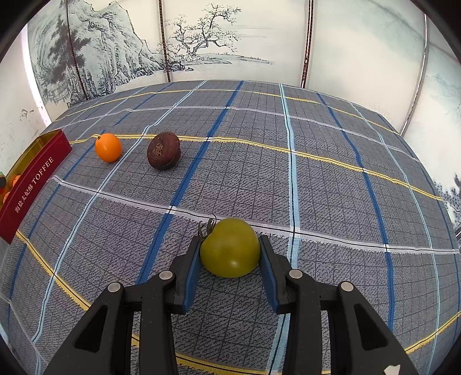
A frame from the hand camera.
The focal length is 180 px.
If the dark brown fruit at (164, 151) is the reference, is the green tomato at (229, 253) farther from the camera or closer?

closer

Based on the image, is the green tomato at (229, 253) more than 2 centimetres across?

yes

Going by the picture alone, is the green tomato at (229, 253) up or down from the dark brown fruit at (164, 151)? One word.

down

